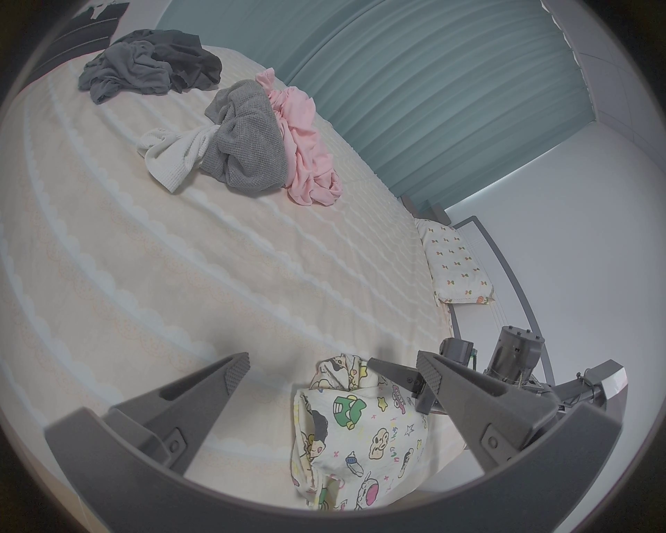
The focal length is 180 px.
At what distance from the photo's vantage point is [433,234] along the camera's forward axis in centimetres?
108.4

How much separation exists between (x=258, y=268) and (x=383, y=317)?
290 mm

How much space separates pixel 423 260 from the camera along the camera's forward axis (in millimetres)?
909

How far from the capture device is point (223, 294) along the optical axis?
176mm

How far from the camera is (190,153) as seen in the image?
165 millimetres

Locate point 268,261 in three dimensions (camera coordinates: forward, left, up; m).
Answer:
(0.237, 0.086, 0.008)

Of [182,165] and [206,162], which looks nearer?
[182,165]

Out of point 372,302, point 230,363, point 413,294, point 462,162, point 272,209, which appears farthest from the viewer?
point 462,162

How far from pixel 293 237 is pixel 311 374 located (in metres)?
0.205

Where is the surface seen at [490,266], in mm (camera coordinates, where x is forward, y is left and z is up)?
(916, -1013, 3)

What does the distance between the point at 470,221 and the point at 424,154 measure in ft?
2.143

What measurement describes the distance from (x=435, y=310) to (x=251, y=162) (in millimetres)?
843

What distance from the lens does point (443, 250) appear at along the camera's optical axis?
1.005 meters

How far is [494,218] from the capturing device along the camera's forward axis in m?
1.049

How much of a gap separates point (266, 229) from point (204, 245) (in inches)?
3.79

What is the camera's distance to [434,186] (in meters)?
1.390

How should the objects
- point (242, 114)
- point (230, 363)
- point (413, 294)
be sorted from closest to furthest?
point (230, 363)
point (242, 114)
point (413, 294)

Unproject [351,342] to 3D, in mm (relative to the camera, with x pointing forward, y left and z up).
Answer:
(285, -33, -126)

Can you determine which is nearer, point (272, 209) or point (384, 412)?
point (384, 412)

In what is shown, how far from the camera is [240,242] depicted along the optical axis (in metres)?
0.216

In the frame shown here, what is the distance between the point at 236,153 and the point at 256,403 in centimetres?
29.6

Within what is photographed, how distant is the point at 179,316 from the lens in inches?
5.32

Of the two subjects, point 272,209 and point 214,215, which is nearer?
point 214,215
